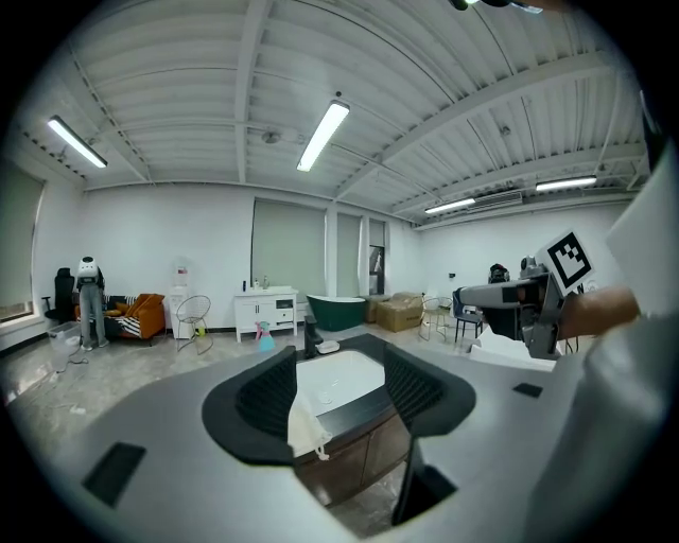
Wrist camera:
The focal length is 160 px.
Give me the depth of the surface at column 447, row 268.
The camera is 165.4 in from the surface at column 447, row 268.
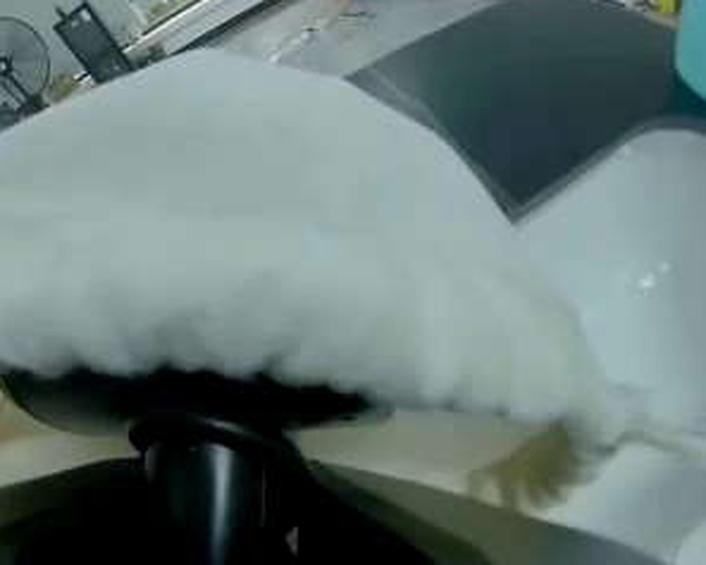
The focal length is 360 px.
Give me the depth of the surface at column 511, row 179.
The camera is 7.0 in from the surface at column 511, row 179.
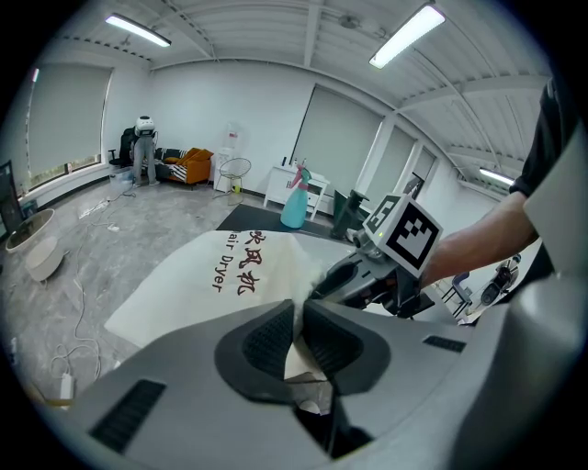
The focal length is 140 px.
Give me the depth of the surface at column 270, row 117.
The camera is 82.6 in from the surface at column 270, row 117.
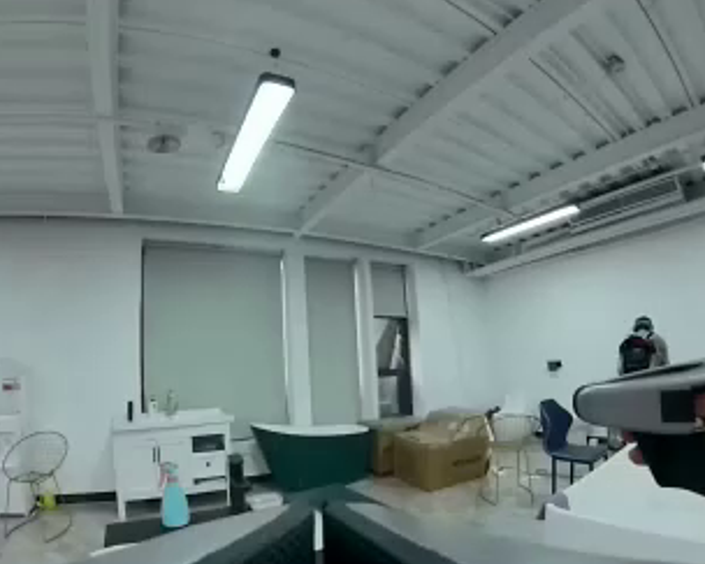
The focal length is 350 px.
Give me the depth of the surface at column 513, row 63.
The camera is 66.5 in from the surface at column 513, row 63.
